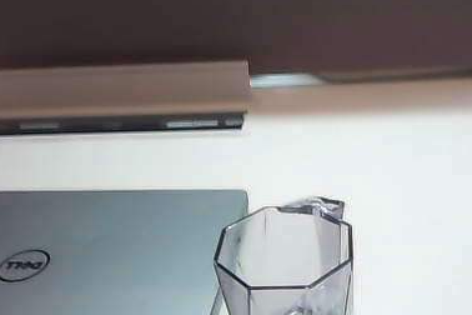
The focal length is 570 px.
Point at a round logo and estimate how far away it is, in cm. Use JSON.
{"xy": [21, 266], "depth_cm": 45.2}
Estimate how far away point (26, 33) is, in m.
0.76
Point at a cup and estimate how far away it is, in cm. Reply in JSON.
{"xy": [282, 258], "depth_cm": 37.3}
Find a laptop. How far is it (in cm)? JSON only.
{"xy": [63, 298], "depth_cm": 41.7}
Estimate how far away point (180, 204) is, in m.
0.52
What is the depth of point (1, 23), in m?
0.76
